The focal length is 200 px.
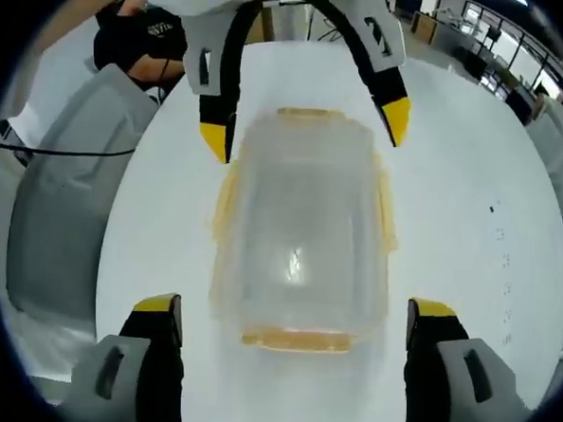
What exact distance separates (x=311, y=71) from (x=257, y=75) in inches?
4.10

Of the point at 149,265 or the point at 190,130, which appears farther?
the point at 190,130

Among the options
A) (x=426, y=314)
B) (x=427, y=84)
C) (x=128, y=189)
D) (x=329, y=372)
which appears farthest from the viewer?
(x=427, y=84)

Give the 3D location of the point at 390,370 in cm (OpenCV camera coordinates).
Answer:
(10.5, 15.8, 12.9)

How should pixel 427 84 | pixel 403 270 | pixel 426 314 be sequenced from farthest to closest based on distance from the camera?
pixel 427 84, pixel 403 270, pixel 426 314

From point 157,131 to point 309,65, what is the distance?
31.7cm

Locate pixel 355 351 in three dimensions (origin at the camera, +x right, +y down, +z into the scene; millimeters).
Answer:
(68, 131, 144)

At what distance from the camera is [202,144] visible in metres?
0.26

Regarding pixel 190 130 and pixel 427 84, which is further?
pixel 427 84

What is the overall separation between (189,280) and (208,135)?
0.15m

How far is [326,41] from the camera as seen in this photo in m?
0.40

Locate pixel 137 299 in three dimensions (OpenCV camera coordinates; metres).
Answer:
(-0.173, 0.104, 0.178)

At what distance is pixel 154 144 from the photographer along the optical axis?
274 mm

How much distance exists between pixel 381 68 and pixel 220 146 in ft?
0.37

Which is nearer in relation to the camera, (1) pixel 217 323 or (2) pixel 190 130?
(1) pixel 217 323

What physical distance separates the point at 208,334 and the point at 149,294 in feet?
0.28

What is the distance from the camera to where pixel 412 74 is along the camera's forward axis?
320 millimetres

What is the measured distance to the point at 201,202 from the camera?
219mm

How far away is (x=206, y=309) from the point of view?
17.2 centimetres

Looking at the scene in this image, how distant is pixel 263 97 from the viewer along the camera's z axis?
28.8cm

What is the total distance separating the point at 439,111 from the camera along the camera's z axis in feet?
0.86

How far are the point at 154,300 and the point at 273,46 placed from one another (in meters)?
0.56

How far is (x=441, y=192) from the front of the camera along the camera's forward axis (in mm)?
199
